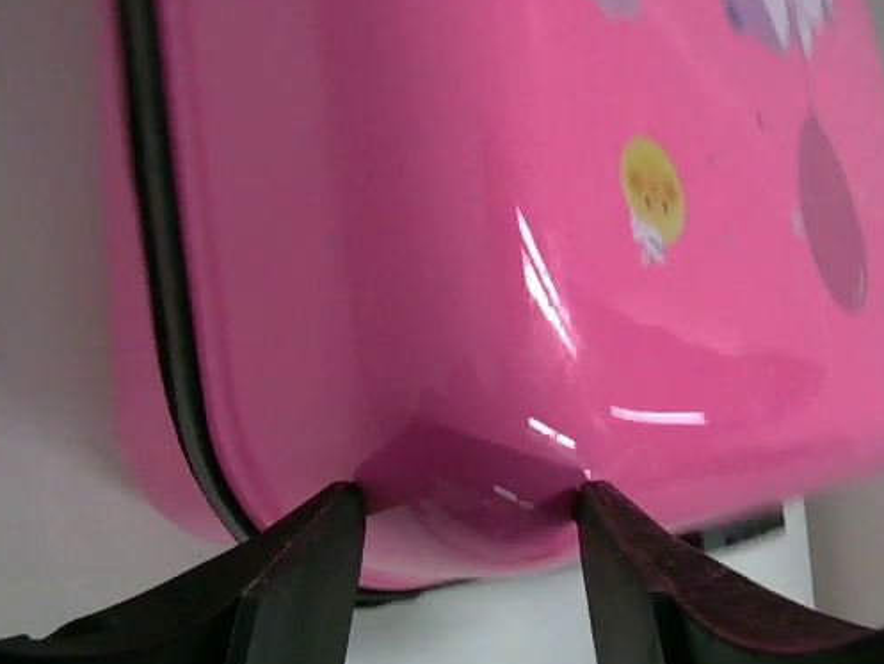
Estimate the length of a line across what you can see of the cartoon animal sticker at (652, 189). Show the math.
Physical size: about 2.7 cm
Edge pixels: (641, 138), (665, 248)
Size in the image = sqrt((665 - 641)^2 + (248 - 138)^2) = 113 px
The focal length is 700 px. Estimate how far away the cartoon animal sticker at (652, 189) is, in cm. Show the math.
Distance = focal length * physical size / size in the image = 700 * 2.7 / 113 = 16.7 cm
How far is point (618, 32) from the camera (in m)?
0.163
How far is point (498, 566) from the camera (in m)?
0.150
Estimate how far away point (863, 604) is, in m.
0.781
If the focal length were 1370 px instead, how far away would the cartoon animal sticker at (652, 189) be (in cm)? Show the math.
Distance = focal length * physical size / size in the image = 1370 * 2.7 / 113 = 32.7 cm
